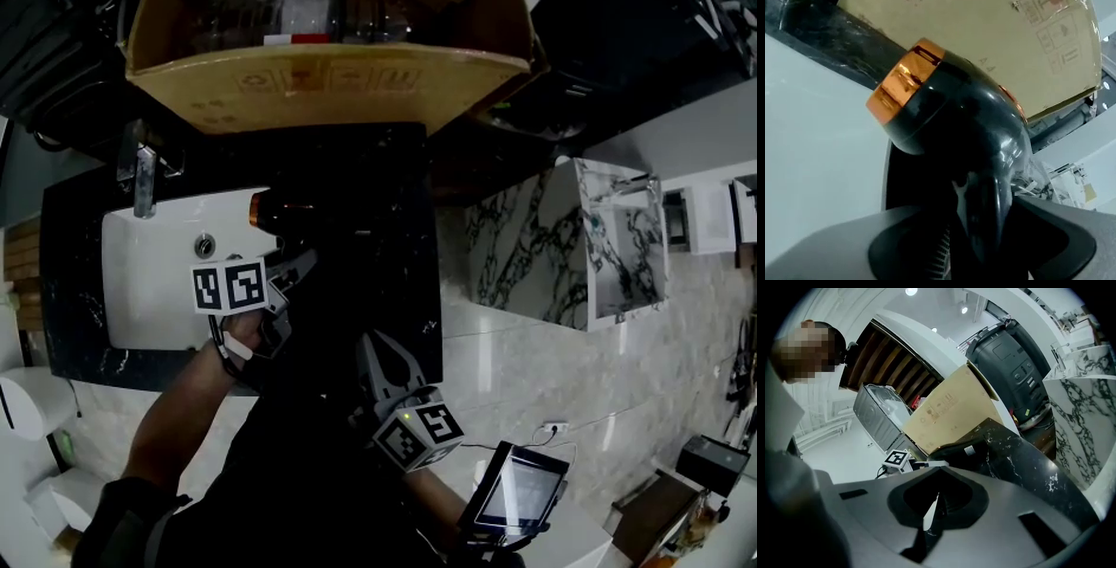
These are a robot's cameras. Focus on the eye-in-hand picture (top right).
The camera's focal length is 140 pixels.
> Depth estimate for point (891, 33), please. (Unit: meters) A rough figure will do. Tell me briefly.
Depth: 0.20 meters.
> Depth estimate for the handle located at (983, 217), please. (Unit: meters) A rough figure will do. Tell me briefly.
It's 0.08 meters away.
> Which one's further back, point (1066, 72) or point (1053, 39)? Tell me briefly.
I think point (1066, 72).
